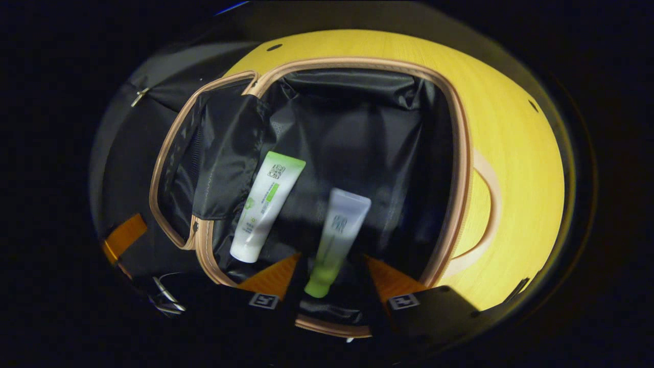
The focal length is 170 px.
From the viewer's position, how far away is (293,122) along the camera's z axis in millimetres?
200

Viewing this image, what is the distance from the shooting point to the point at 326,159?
0.18m

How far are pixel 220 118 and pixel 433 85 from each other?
25.5 centimetres

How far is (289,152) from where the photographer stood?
0.618 feet

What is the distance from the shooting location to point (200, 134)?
18.4 cm

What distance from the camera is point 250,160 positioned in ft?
0.56

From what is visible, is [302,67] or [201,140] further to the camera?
[201,140]

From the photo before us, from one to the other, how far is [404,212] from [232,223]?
18.3cm

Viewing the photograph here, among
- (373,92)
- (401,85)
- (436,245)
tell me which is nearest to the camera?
(436,245)

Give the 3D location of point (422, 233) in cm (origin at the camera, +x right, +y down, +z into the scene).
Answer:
(7.5, 4.1, 11.0)

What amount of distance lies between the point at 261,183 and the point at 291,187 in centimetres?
3.3

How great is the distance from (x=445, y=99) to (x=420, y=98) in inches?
1.50

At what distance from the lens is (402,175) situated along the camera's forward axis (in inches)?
5.79

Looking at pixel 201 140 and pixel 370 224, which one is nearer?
pixel 370 224

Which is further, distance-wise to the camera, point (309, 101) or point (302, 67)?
point (309, 101)

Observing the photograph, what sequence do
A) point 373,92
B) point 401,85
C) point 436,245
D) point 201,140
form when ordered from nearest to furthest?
point 436,245 < point 401,85 < point 373,92 < point 201,140

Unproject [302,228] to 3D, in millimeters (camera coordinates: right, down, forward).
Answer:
(-27, 47, 163)

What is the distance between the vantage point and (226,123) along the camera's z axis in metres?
0.14

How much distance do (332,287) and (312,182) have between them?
0.421 feet

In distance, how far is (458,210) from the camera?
0.08m

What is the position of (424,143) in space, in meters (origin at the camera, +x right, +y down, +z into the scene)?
(0.095, -0.050, 0.136)

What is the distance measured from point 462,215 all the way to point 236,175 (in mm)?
205

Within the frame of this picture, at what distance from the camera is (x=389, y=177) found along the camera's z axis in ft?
0.50
